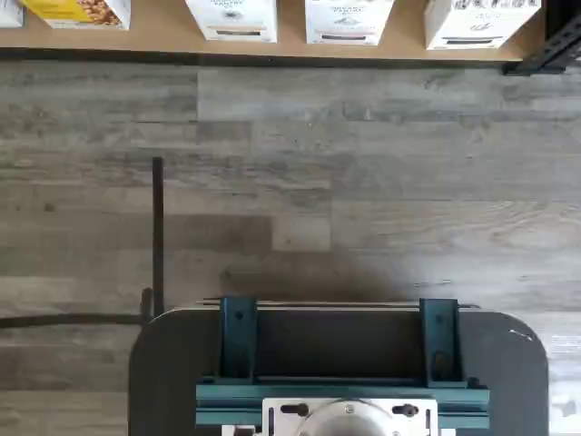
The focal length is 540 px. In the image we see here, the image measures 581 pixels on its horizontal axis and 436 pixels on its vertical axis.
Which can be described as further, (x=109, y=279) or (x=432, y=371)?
(x=109, y=279)

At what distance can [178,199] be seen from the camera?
1003 millimetres

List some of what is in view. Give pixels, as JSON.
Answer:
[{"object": "teal-bracketed mount", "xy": [340, 391]}]

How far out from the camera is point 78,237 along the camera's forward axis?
3.310ft

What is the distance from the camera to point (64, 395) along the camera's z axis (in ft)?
3.31

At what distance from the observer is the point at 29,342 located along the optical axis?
39.82 inches

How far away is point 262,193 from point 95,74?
0.37 metres

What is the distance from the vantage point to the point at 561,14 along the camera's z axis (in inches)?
34.91

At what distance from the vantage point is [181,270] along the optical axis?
1004 mm

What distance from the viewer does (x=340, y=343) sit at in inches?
25.13

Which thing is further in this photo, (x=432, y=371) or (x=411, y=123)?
(x=411, y=123)

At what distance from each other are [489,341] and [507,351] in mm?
22

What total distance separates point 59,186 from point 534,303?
2.910 ft

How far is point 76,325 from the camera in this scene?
1.01 m

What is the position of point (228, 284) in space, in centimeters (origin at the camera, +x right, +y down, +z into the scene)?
(-12.8, 10.4, 100.1)

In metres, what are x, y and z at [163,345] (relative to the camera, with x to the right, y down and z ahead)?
(-0.159, 0.139, 0.650)
